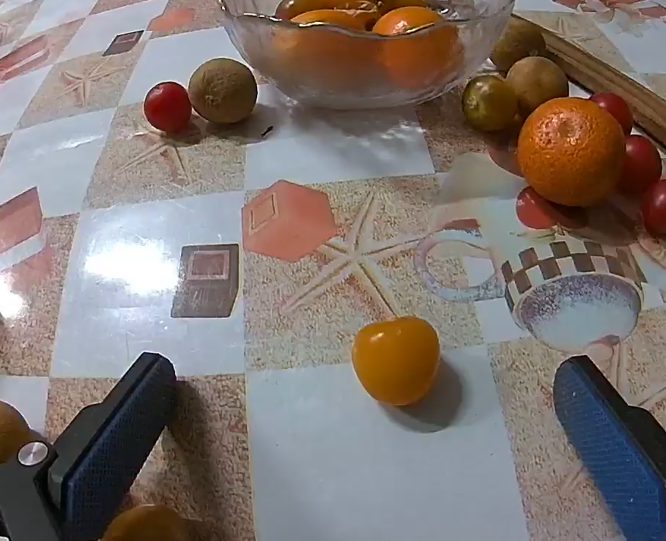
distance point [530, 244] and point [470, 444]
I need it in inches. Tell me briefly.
Somewhere around 2.6 in.
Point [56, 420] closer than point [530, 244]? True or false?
true
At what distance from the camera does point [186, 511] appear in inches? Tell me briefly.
3.9 in or so.
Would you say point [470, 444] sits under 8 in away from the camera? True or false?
true
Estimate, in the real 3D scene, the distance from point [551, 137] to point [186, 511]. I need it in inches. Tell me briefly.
Just about 5.8 in.
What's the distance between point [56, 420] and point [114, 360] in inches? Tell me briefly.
Around 1.1 in, point to point.
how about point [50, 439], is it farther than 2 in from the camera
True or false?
true
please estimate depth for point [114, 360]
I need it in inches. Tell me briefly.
Close to 4.7 in.
